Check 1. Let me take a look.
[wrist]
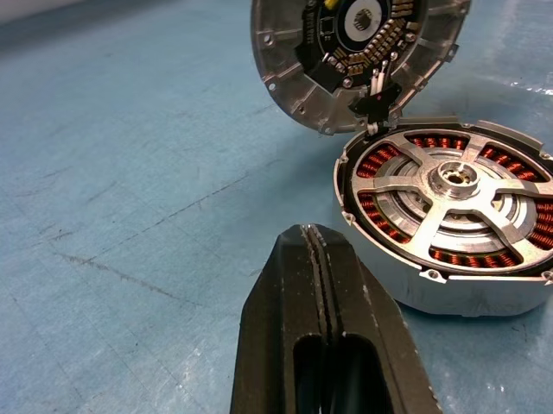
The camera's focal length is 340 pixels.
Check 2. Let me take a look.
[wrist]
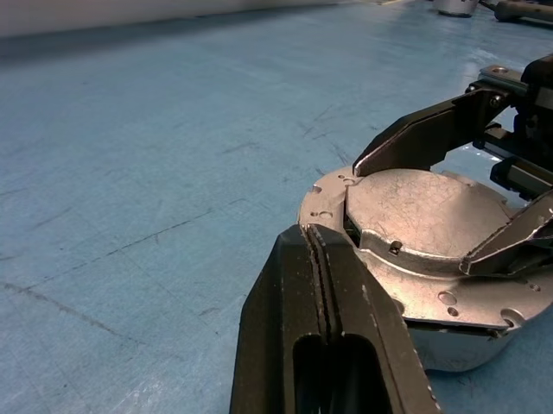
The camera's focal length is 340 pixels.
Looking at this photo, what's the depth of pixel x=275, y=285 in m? Roughly 0.070 m
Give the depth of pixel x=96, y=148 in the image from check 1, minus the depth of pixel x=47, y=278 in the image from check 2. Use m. 0.075 m
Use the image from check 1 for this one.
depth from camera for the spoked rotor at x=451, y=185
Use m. Roughly 0.134 m
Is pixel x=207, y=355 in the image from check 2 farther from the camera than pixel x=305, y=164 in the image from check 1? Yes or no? No
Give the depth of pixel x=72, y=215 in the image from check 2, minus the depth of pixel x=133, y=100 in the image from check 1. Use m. -0.088 m
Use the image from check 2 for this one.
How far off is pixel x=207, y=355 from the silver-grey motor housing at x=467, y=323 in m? Roughly 0.089 m
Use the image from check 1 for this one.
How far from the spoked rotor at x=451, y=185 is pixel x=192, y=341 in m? Roughly 0.118 m
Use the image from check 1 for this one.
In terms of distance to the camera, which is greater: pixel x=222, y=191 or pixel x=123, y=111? Pixel x=123, y=111
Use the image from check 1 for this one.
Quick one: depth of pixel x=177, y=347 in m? Roughly 0.129 m
